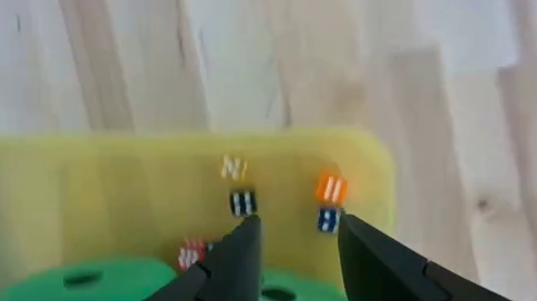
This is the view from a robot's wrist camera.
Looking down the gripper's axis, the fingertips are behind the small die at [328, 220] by 86 millimetres.
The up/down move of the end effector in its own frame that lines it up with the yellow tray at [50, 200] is 34 millimetres down.
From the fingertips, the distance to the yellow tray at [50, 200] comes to 179 millimetres.
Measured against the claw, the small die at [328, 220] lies right.
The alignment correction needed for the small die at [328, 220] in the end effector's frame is 20 millimetres right and 40 millimetres down.
